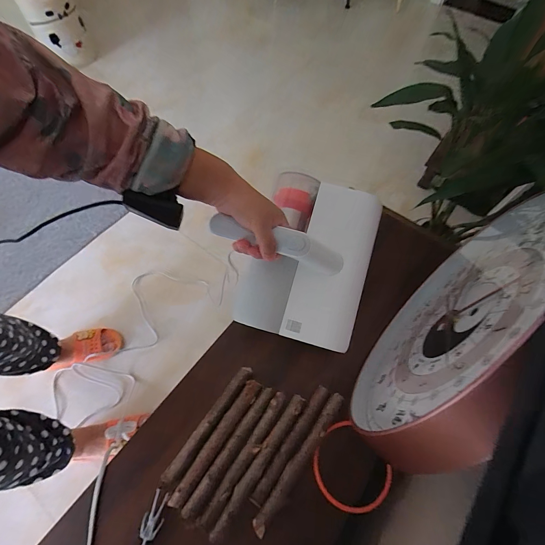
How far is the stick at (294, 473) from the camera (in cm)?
41.5
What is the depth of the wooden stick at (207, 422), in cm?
43.8
